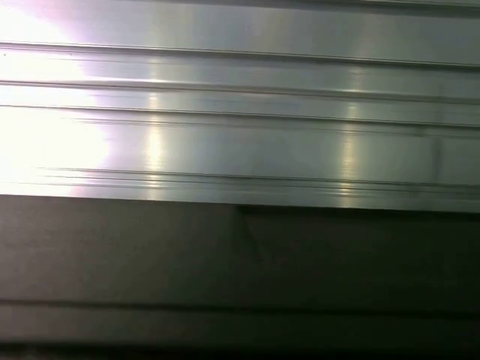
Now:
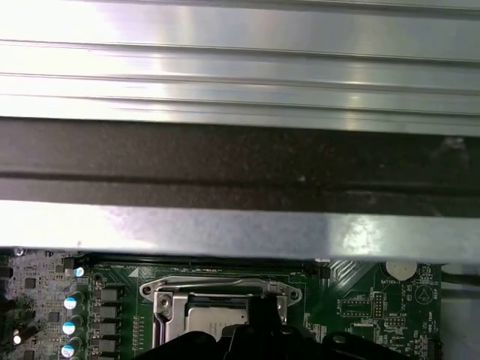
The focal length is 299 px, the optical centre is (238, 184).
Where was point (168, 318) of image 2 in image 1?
out of view
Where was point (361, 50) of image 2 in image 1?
[372, 56]
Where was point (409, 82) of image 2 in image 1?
[423, 92]
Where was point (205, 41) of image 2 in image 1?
[202, 45]
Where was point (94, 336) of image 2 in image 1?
out of view
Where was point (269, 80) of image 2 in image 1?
[272, 88]
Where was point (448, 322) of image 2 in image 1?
out of view
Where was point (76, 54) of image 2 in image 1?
[60, 58]
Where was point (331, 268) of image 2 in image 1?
hidden
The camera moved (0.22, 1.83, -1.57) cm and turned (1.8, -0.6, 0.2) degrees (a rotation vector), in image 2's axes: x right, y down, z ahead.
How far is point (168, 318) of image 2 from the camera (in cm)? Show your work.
In image 1: out of view, so can't triangulate
Estimated depth ≈ 18.5 cm
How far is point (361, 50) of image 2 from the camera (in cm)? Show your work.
In image 1: (372, 56)
Lens distortion: small
With the camera's turn undone = (372, 56) rotated by (-1.8, 0.6, -0.2) degrees = (374, 66)
Shift in y = 66 - 50 = 16 px
Pixels from centre = 66 - 184 = -118 px
Depth = (focal length · move down - pixels from centre · move ahead) / shift = (299 · 1.83 - (-118) · (-1.57)) / 16 = (547.17 - 185.26) / 16 = 361.91 / 16 = 22.6 cm
